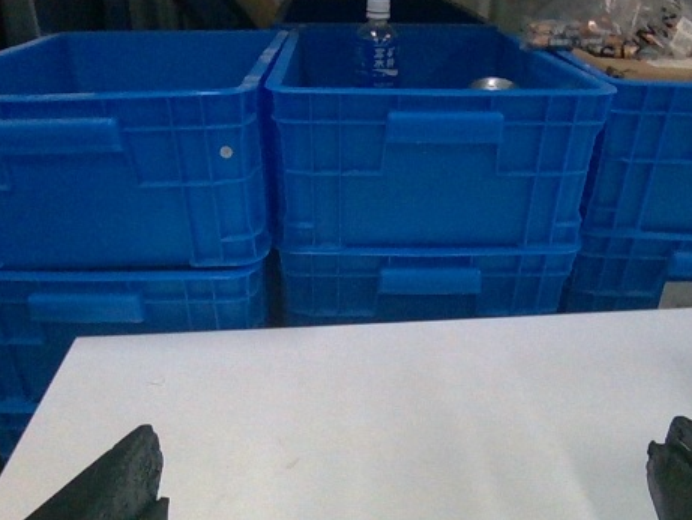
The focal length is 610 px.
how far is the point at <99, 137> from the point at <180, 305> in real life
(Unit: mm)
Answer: 164 mm.
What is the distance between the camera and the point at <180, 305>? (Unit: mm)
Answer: 570 mm.
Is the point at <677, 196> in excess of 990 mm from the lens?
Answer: No.
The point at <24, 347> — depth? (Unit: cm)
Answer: 59.6 cm.
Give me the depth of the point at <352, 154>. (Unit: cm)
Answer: 56.1 cm.
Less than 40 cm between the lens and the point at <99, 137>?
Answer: No.
